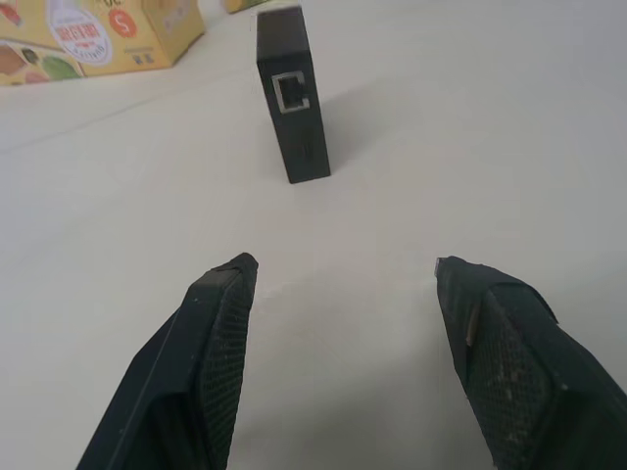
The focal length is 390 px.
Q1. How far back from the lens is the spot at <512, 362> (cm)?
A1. ~6.4 cm

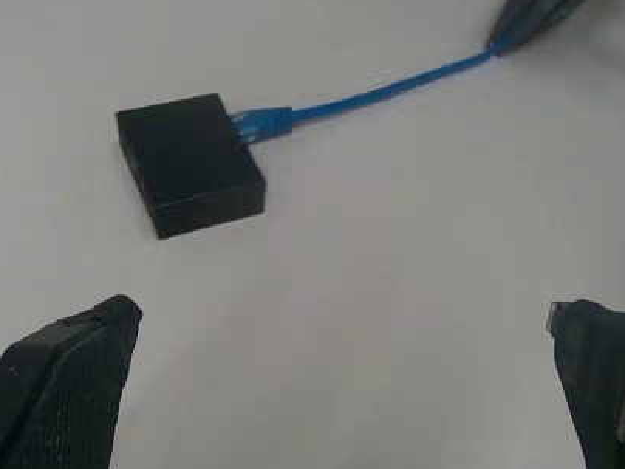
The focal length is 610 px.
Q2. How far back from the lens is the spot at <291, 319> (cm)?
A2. ~21.1 cm

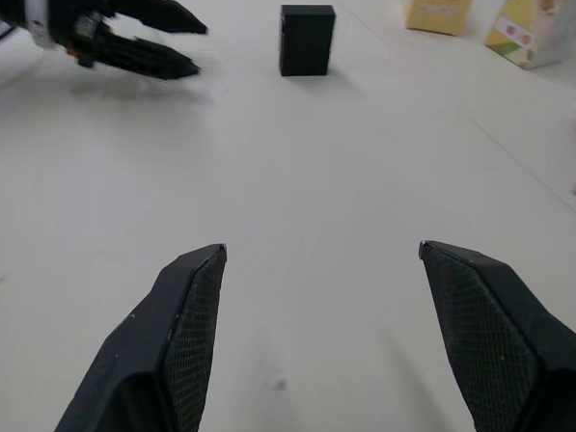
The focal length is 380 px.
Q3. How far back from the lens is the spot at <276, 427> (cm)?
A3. ~15.0 cm

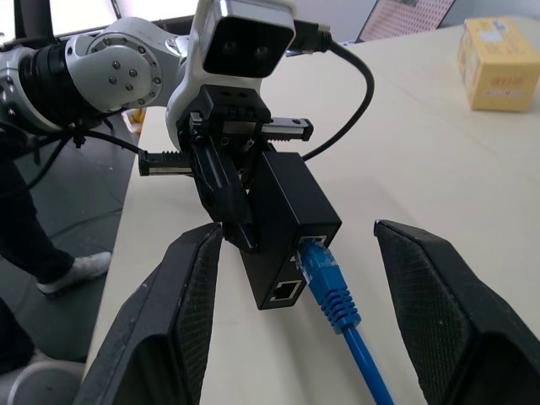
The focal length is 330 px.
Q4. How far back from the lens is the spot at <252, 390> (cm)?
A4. ~19.3 cm

